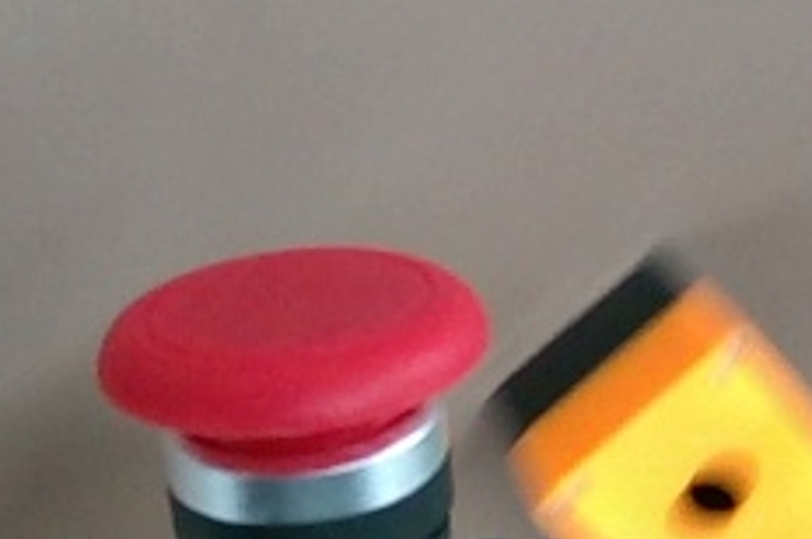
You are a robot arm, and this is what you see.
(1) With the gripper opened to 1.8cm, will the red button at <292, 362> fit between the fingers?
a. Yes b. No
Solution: b
